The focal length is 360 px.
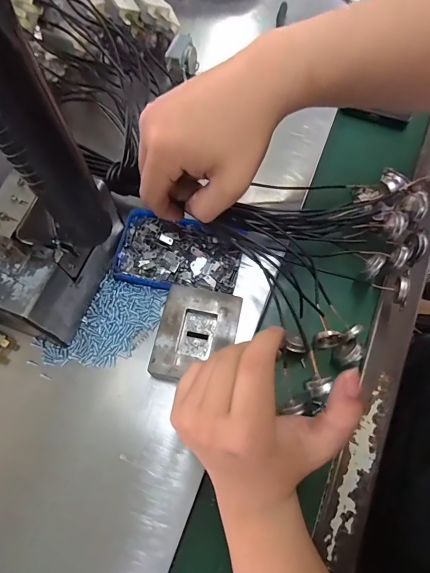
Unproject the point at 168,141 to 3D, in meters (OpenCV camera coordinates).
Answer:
(-0.030, -0.092, 0.253)

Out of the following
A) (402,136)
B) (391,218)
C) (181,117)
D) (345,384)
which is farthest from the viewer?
(402,136)

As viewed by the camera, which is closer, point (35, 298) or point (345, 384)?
point (345, 384)

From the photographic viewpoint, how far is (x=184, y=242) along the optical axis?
1.126 feet

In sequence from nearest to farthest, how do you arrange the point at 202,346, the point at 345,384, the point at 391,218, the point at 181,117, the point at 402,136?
the point at 345,384
the point at 181,117
the point at 202,346
the point at 391,218
the point at 402,136

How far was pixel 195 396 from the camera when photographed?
0.701 ft

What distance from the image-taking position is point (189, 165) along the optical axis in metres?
0.264

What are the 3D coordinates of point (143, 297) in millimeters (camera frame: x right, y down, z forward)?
(-65, 13, 330)

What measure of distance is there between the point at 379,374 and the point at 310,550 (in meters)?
0.164

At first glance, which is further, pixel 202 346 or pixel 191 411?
pixel 202 346

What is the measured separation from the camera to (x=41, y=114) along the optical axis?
17.9cm

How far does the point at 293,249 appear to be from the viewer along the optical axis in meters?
0.327

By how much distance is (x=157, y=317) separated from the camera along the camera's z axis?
1.063ft

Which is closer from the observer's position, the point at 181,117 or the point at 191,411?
the point at 191,411

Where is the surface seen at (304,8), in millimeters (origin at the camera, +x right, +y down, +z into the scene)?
(133, -400, 594)

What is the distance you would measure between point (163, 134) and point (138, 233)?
4.51 inches

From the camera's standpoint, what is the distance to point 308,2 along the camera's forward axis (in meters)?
0.586

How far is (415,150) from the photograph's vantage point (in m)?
0.431

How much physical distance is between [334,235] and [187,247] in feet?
0.446

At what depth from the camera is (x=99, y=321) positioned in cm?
32.0

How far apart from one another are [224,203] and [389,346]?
202mm

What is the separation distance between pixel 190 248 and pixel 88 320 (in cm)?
11.5

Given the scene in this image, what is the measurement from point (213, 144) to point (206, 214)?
0.049 metres
